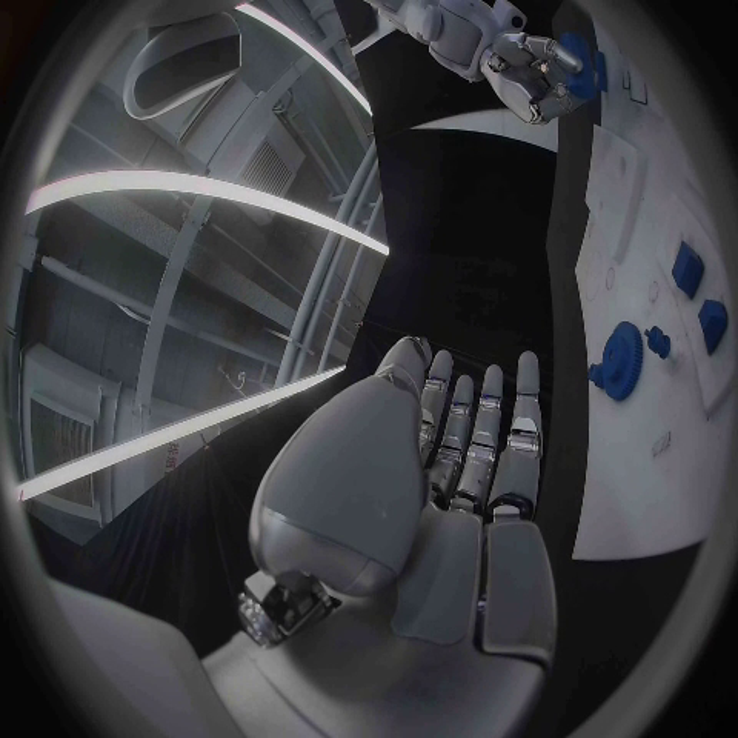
Given the spot at 285,229 and the spot at 548,377, return the one closer to the camera. spot at 548,377
Which of the two, the spot at 288,145 or the spot at 223,203, is further from the camera? spot at 288,145
depth from camera for the spot at 440,274
[meters] Leave out the unit. 1.49
Can you measure the spot at 274,360 to the spot at 285,229, in meters? Leave out the unit. 1.31
How far apart are the spot at 372,165 and the spot at 223,203 in real space, point to point, in meters? Leave out the unit. 1.93
depth of the spot at 274,360
[meters] Leave out the unit. 2.44
The spot at 288,145 and the spot at 548,377: distance, in meters? Leave out the unit. 3.22
the depth at the spot at 372,165, in meters? Leave out the unit. 2.34
